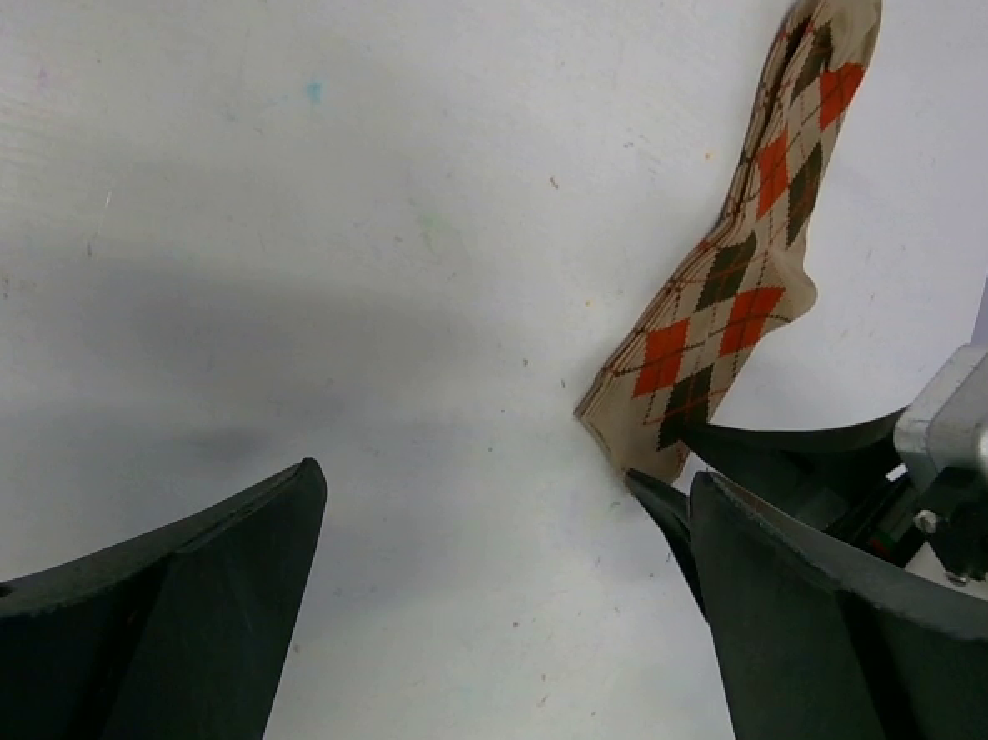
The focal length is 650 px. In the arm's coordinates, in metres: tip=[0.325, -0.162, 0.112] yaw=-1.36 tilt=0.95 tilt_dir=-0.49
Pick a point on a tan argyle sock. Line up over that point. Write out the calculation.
Tan argyle sock: at (742, 284)
Going straight down, the gripper lands at: (315, 407)
Offset right in the image ≈ 0.238 m
Offset up in the image ≈ 0.040 m
Image right, in the arm's axes = (cos(yaw), sin(yaw)) = (cos(-1.36), sin(-1.36)) = (0.209, -0.978)
Image up, in the arm's axes = (-sin(yaw), cos(yaw)) = (0.978, 0.209)
Move = offset right * image right + offset up * image up = 0.238 * (0.209, -0.978) + 0.040 * (0.978, 0.209) = (0.089, -0.224) m
New position = tip + move = (0.325, -0.162) + (0.089, -0.224) = (0.414, -0.386) m
Length of the move = sqrt(0.089^2 + (-0.224)^2) = 0.241 m
Lined up already (within 0.02 m)? 0.241 >= 0.02, so no
